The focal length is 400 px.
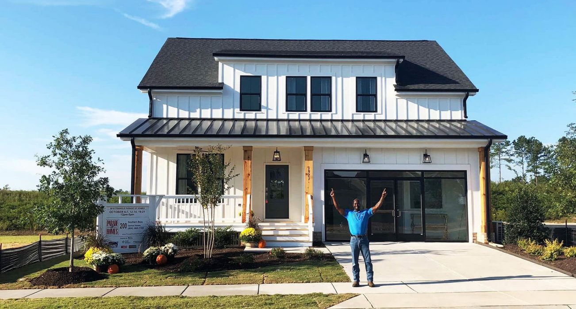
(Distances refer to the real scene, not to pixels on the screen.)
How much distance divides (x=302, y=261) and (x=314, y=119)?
703 centimetres

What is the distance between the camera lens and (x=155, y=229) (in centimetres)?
1220

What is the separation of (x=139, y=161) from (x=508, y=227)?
12.6 m

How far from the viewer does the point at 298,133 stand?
45.7 feet

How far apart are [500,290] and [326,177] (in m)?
7.32

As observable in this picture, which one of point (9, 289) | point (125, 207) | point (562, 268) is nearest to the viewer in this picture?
point (9, 289)

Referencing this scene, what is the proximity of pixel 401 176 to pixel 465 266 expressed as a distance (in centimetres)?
469

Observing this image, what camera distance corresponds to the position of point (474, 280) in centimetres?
864

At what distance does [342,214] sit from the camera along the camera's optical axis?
8367mm

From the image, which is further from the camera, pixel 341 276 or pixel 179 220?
pixel 179 220

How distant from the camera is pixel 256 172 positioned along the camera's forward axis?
51.2 feet

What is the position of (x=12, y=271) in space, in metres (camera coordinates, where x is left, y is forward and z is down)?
(7.21, 10.39, 3.08)

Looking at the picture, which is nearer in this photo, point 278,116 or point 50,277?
point 50,277

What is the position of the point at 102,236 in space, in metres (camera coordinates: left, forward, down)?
(5.44, 11.65, 2.41)

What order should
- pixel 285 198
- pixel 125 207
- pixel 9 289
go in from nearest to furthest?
pixel 9 289
pixel 125 207
pixel 285 198

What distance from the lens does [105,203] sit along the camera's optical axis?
1193 centimetres

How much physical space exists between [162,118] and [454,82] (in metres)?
12.0

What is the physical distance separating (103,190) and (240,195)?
17.6 feet

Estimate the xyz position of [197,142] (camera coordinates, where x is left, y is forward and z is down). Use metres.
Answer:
(3.10, 13.66, -0.42)

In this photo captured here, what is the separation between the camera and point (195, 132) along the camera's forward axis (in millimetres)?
13844

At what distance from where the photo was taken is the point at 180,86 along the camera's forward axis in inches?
621

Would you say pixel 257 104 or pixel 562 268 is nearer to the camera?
pixel 562 268

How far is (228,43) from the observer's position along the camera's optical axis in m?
19.4
